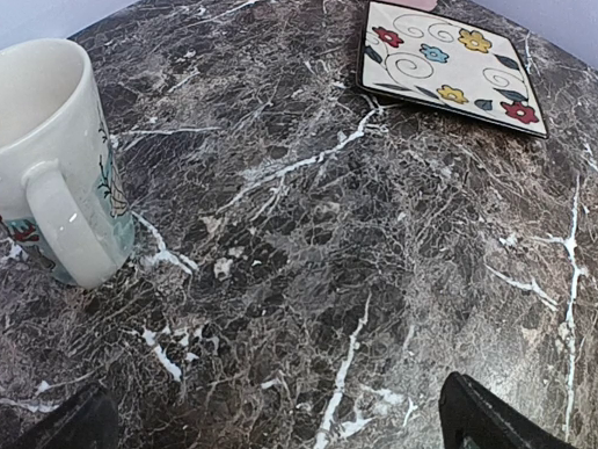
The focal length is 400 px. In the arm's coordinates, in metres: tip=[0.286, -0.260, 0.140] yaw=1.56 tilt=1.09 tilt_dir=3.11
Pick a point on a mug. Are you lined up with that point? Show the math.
Mug: pixel (21, 174)
Spot straight below the gripper: (267, 439)
Gap right in the picture ≈ -0.107 m
Gap up in the picture ≈ 0.083 m
Picture right, in the arm's axes = (cos(yaw), sin(yaw)) = (cos(1.56), sin(1.56)) = (0.011, 1.000)
Picture up, in the arm's axes = (-sin(yaw), cos(yaw)) = (-1.000, 0.011)
Move = gap right × picture right + gap up × picture up = -0.107 × (0.011, 1.000) + 0.083 × (-1.000, 0.011) = (-0.084, -0.106) m
Target = tip + move = (0.286, -0.260) + (-0.084, -0.106) = (0.202, -0.366) m
Length of the move = √((-0.084)² + (-0.106)²) = 0.135 m
Lined up (within 0.02 m)? 0.135 ≥ 0.02, so no
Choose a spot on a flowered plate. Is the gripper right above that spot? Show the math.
Flowered plate: pixel (434, 60)
Spot straight below the gripper: (267, 439)
Gap right in the picture ≈ 0.188 m
Gap up in the picture ≈ 0.359 m
Picture right, in the arm's axes = (cos(yaw), sin(yaw)) = (cos(1.56), sin(1.56)) = (0.011, 1.000)
Picture up, in the arm's axes = (-sin(yaw), cos(yaw)) = (-1.000, 0.011)
Move = gap right × picture right + gap up × picture up = 0.188 × (0.011, 1.000) + 0.359 × (-1.000, 0.011) = (-0.357, 0.192) m
Target = tip + move = (0.286, -0.260) + (-0.357, 0.192) = (-0.071, -0.068) m
Length of the move = √((-0.357)² + 0.192²) = 0.405 m
Lined up (within 0.02 m)? 0.405 ≥ 0.02, so no
